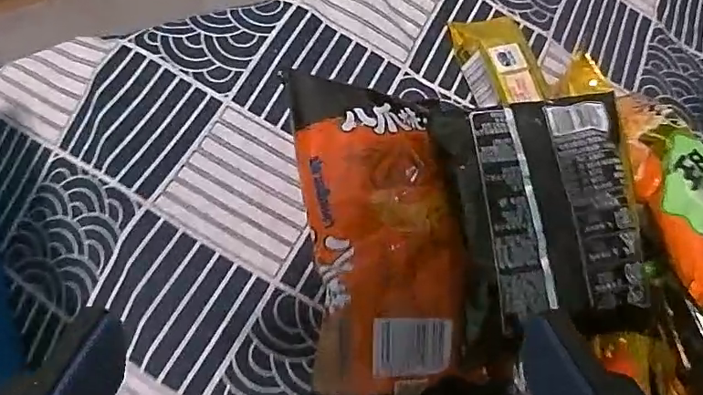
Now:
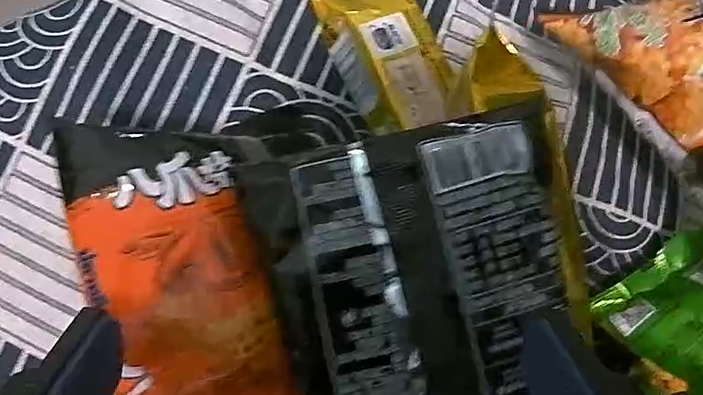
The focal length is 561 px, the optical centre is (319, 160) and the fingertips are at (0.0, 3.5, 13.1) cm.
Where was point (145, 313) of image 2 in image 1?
[361, 198]
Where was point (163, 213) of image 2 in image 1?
[377, 137]
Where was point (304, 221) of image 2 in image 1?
[476, 144]
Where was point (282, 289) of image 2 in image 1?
[458, 185]
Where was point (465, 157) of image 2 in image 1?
[571, 117]
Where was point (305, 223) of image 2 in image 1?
[476, 145]
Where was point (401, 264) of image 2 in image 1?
[532, 174]
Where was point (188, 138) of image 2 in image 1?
[385, 98]
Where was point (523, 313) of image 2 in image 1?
[604, 209]
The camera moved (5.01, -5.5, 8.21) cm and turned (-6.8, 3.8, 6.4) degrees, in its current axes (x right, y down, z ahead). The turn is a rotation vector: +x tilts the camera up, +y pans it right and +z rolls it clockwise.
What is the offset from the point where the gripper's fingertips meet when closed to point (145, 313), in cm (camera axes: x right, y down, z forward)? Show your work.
Same point in image 1: (361, 198)
Lens distortion: large, but it mostly cancels out here
Without the rotation = (361, 198) rotated by (6.8, -3.8, -6.4) degrees = (324, 129)
Shift in y = 129 − 313 = -184 px
Pixels from centre = 129 − 160 = -31 px
Depth = (focal length × move down − pixels from centre × move ahead) ÷ shift = (561 × (-5.5) − (-31) × 8.21) ÷ (-184) = (-3085.5 − (-254.51)) ÷ (-184) = -2830.99 ÷ (-184) = 15.4 cm
Right of the camera ≈ -5.1 cm
Down from the camera ≈ 4.5 cm
Offset = (right, down, depth) − fingertips = (-5.1, 4.5, 15.4) − (0.0, 3.5, 13.1) = (-5.1, 1.0, 2.3) cm
Is that point where the fingertips would close? no
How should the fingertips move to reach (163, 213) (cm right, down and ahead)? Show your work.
Same point in image 1: (377, 137)
Lens distortion: small
Without the rotation = (377, 137) rotated by (6.8, -3.8, -6.4) degrees = (333, 66)
Shift in x = 333 − 163 = 170 px
Pixels from centre = 333 − 319 = 14 px
Depth = (focal length × move right − pixels from centre × move ahead) ÷ shift = (561 × 5.01 − 14 × 8.21) ÷ 170 = (2810.61 − 114.94) ÷ 170 = 2695.67 ÷ 170 = 15.9 cm
Right of the camera = (x − centre x) × depth ÷ focal length = (163 − 319) × 15.9 ÷ 561 = -4.4 cm
Down from the camera = (y − centre y) × depth ÷ focal length = (213 − 160) × 15.9 ÷ 561 = 1.5 cm
Offset = (right, down, depth) − fingertips = (-4.4, 1.5, 15.9) − (0.0, 3.5, 13.1) = (-4.4, -2.0, 2.8) cm
Is that point where the fingertips would close? no
